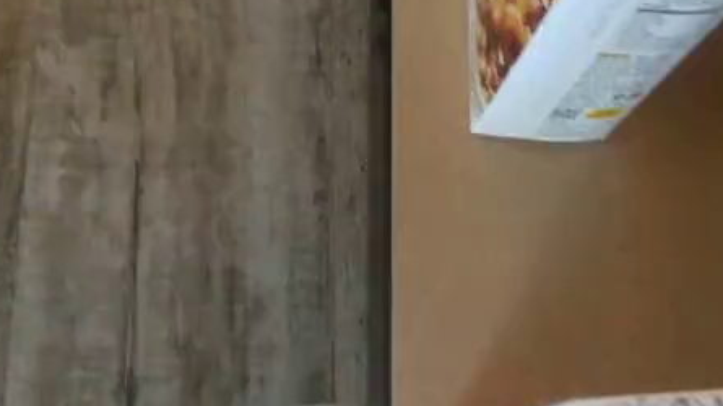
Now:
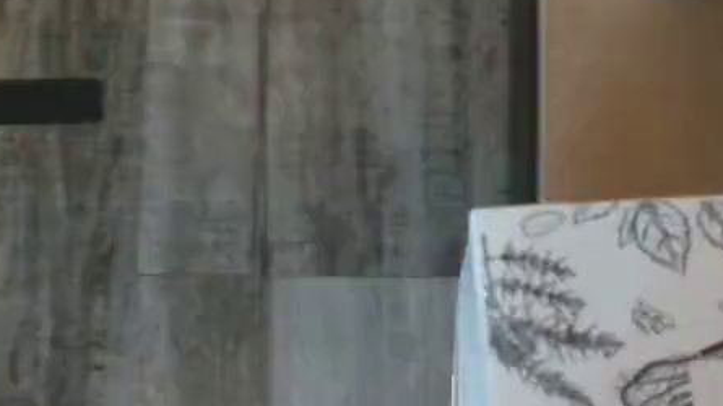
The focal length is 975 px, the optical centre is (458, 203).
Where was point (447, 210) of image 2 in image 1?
[310, 340]
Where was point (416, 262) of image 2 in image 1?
[280, 391]
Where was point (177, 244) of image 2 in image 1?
[46, 382]
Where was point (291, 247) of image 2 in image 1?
[158, 382]
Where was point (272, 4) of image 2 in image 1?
[147, 154]
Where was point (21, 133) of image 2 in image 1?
out of view
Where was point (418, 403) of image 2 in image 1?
out of view
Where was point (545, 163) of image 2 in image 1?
[398, 296]
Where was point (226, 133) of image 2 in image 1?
[98, 274]
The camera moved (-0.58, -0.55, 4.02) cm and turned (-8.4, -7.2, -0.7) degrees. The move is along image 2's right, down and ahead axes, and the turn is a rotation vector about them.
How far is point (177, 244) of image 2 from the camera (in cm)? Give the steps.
Match in image 1: (46, 382)
Lens distortion: small
Corrected for the turn = (46, 382) rotated by (8.4, 7.2, 0.7) degrees = (188, 228)
Parallax in y = 228 - 244 = -16 px
Pixels from centre = 228 - 203 = 25 px
Depth = (focal length * move down - pixels from centre * move ahead) / parallax = (975 * (-0.55) - 25 * 4.02) / (-16) = (-536.25 - 100.5) / (-16) = -636.75 / (-16) = 39.8 cm
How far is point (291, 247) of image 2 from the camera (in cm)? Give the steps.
Match in image 1: (158, 382)
Lens distortion: small
Corrected for the turn = (158, 382) rotated by (8.4, 7.2, 0.7) degrees = (290, 231)
Parallax in y = 231 - 247 = -16 px
Pixels from centre = 231 - 203 = 28 px
Depth = (focal length * move down - pixels from centre * move ahead) / parallax = (975 * (-0.55) - 28 * 4.02) / (-16) = (-536.25 - 112.56) / (-16) = -648.81 / (-16) = 40.6 cm
